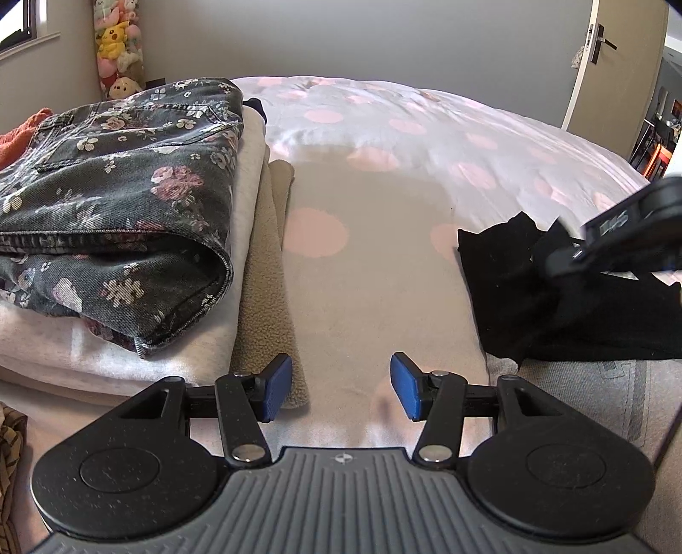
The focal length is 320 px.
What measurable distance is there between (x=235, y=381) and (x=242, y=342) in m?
0.068

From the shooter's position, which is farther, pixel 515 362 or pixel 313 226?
pixel 313 226

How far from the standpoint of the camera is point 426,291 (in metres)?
0.252

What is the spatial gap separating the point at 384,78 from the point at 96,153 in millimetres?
1574

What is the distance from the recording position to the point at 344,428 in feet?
0.572

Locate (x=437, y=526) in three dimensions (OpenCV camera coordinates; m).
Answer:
(0.016, 0.041, 0.040)

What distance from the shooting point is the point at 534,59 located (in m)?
1.127

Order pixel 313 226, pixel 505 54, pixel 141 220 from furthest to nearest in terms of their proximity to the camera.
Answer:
1. pixel 505 54
2. pixel 313 226
3. pixel 141 220

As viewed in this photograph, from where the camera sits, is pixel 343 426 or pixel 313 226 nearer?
pixel 343 426

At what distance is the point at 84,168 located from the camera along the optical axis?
117mm

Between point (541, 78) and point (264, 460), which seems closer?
point (264, 460)

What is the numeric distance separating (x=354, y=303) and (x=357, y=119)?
414 millimetres

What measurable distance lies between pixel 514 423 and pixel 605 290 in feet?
1.012

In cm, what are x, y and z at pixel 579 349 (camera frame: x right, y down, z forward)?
(20.2, 5.6, 21.1)

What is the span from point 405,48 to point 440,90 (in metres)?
0.288

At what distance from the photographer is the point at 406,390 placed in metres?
0.112

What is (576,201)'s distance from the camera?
413 millimetres

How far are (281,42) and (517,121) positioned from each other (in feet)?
3.925

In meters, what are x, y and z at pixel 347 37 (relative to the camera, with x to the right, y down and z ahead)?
(0.022, -1.197, 1.198)

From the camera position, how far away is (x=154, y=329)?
4.03 inches

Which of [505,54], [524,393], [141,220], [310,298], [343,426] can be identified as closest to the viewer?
[524,393]

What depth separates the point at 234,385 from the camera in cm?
9.1

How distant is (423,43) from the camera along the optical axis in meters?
1.193
